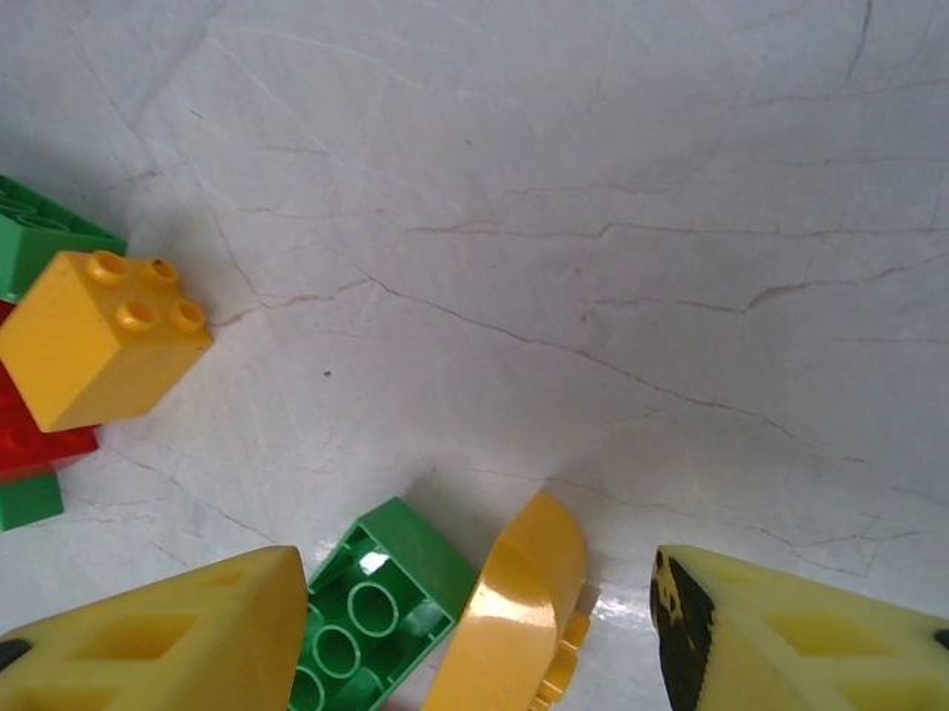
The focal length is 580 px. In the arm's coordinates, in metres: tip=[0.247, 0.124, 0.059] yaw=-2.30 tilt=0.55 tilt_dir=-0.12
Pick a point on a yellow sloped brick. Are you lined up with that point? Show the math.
Yellow sloped brick: pixel (519, 600)
Where the gripper would land: (528, 519)
Offset right in the picture ≈ 0.001 m
Offset up in the picture ≈ -0.014 m
Picture right, in the arm's axes = (cos(yaw), sin(yaw)) = (cos(-2.30), sin(-2.30)) = (-0.666, -0.746)
Picture up, in the arm's axes = (-sin(yaw), cos(yaw)) = (0.746, -0.666)
Move = offset right * picture right + offset up * picture up = 0.001 * (-0.666, -0.746) + (-0.014) * (0.746, -0.666) = (-0.011, 0.009) m
Target = tip + move = (0.247, 0.124) + (-0.011, 0.009) = (0.236, 0.133) m
Distance to move = sqrt((-0.011)^2 + 0.009^2) = 0.014 m
Lined up (within 0.02 m)? 0.014 < 0.02, so yes
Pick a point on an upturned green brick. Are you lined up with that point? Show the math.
Upturned green brick: pixel (364, 622)
Where the gripper would land: (528, 519)
Offset right in the picture ≈ -0.038 m
Offset up in the picture ≈ -0.028 m
Picture right, in the arm's axes = (cos(yaw), sin(yaw)) = (cos(-2.30), sin(-2.30)) = (-0.666, -0.746)
Picture up, in the arm's axes = (-sin(yaw), cos(yaw)) = (0.746, -0.666)
Move = offset right * picture right + offset up * picture up = -0.038 * (-0.666, -0.746) + (-0.028) * (0.746, -0.666) = (0.004, 0.047) m
Target = tip + move = (0.247, 0.124) + (0.004, 0.047) = (0.251, 0.171) m
Distance to move = sqrt(0.004^2 + 0.047^2) = 0.047 m
Lined up (within 0.02 m)? 0.047 >= 0.02, so no
